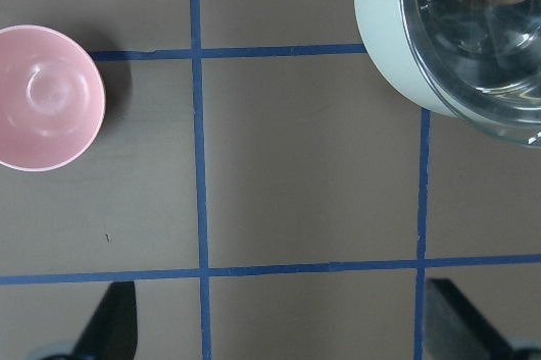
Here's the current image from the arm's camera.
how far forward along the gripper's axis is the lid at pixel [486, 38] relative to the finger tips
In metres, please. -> 0.302 m.
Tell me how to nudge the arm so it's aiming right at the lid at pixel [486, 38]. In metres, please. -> Right 0.222 m and up 0.106 m.
